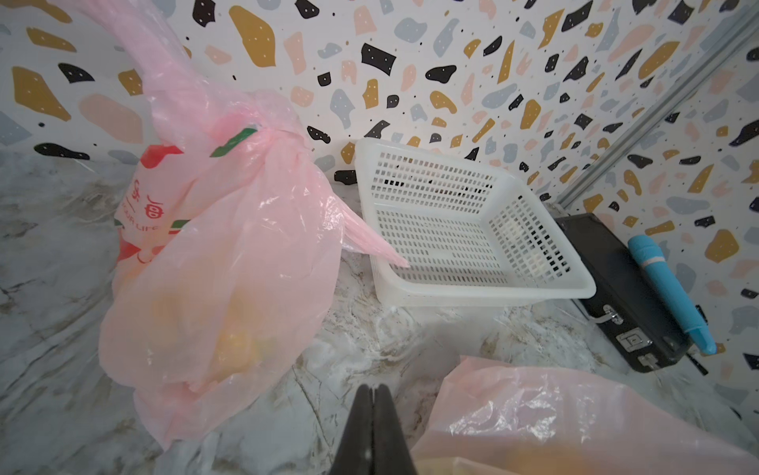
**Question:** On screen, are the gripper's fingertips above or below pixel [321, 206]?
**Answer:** In the photo, the gripper's fingertips are below pixel [321, 206].

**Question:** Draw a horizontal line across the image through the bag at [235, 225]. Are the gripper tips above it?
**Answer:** No.

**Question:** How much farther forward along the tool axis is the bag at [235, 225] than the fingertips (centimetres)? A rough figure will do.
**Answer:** It's 9 cm.

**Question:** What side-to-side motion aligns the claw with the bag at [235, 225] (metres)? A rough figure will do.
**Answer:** Should be 0.09 m to the left.

